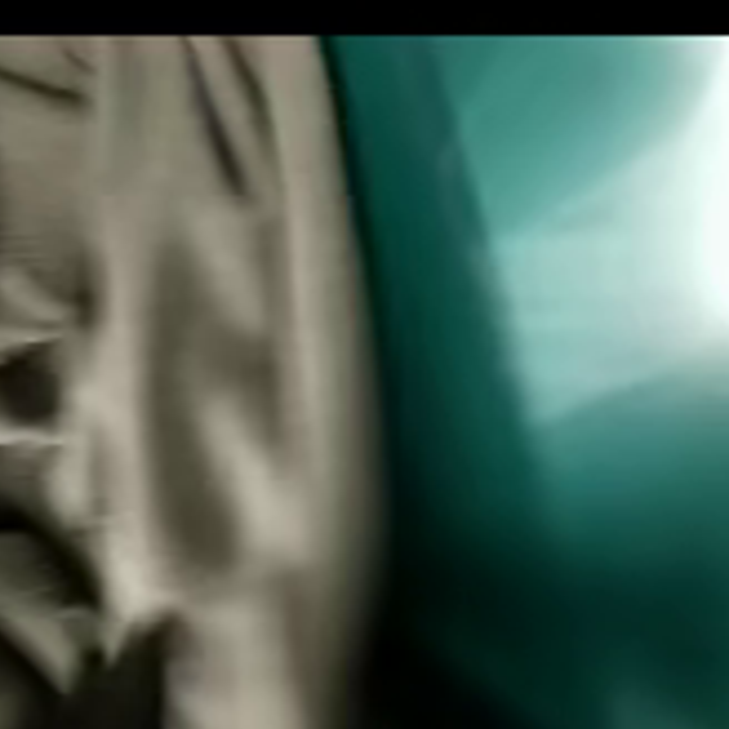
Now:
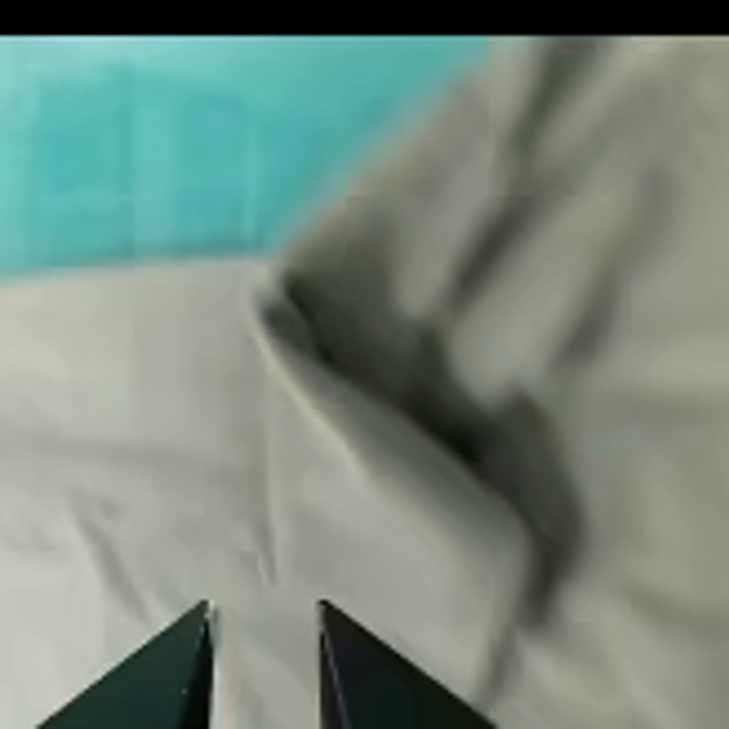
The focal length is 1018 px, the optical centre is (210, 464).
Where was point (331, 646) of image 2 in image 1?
on the gripper
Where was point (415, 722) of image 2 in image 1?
on the gripper
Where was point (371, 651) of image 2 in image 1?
on the gripper
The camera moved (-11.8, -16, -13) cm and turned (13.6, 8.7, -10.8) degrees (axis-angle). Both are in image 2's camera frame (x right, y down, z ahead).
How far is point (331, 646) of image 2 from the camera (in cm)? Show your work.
Same point in image 1: it moves with the camera, so can't triangulate
Depth by eye ≈ 17.3 cm
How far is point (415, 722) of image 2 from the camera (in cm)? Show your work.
Same point in image 1: it moves with the camera, so can't triangulate
Depth by eye ≈ 14.0 cm
